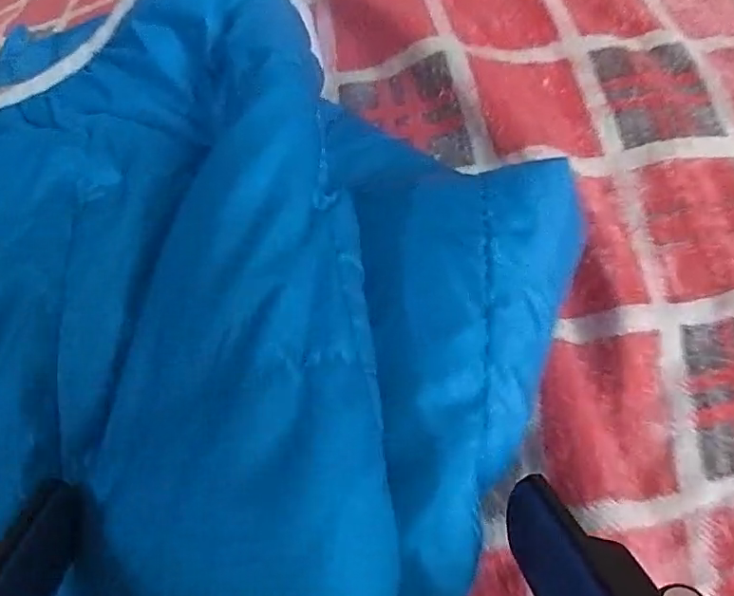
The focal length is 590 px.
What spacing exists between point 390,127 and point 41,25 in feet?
0.725

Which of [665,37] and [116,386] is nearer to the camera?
[116,386]

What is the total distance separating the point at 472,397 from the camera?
0.097 meters

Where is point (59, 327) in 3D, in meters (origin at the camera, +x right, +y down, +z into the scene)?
(-0.066, 0.006, 0.113)

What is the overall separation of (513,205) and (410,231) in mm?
22

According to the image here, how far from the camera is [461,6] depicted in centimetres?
20.1

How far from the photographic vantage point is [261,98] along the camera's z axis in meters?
0.120

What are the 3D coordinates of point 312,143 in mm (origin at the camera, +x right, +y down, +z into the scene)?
(-11, -32, 119)

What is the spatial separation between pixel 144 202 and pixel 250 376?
56 millimetres

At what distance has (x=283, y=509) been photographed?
84 millimetres

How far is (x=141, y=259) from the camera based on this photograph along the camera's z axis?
11.7cm

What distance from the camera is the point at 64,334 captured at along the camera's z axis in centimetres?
11.1

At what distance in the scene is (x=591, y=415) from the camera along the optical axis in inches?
5.34

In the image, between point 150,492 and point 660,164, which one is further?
point 660,164

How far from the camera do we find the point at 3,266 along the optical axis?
0.121 meters

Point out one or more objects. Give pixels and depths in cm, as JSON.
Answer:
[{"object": "jacket", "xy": [197, 339], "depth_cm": 10.0}]

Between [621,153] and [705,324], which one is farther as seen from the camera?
[621,153]

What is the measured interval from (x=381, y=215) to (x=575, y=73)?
111mm
